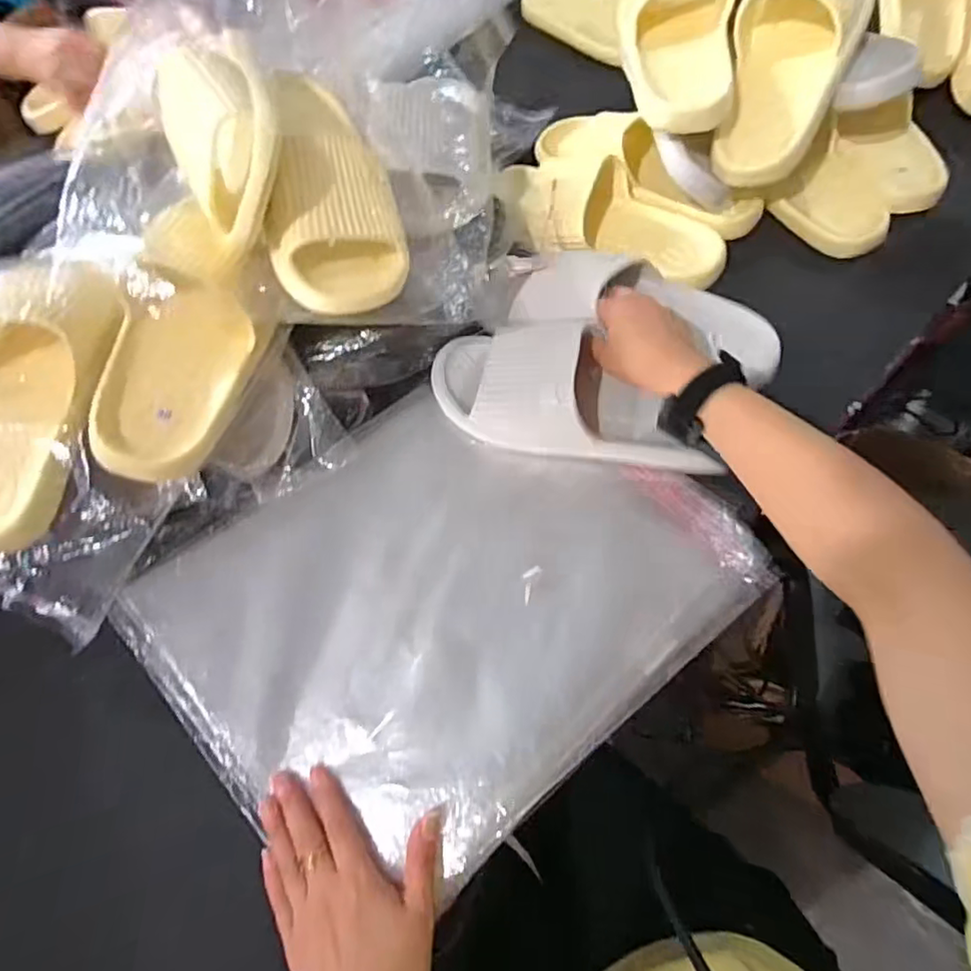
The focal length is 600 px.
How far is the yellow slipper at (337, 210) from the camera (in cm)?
47.9
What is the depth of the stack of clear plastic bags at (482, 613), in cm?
46.0
